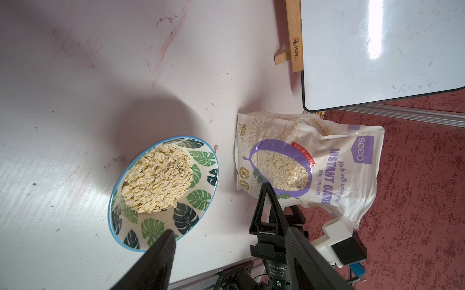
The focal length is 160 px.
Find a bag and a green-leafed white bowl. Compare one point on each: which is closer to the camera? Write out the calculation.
Bag: pixel (315, 157), depth ≈ 23.1 cm
Green-leafed white bowl: pixel (136, 230), depth ≈ 16.8 cm
Depths: 16.8 < 23.1
Closer: green-leafed white bowl
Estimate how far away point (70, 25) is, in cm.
12.5
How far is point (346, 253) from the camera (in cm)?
23.9
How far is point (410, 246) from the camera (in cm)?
54.4
